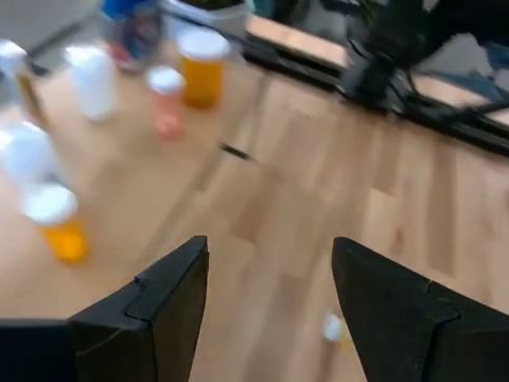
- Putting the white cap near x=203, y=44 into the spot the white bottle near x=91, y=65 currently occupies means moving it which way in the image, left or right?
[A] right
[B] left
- B
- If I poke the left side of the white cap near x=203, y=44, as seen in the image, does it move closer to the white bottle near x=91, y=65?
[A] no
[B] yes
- A
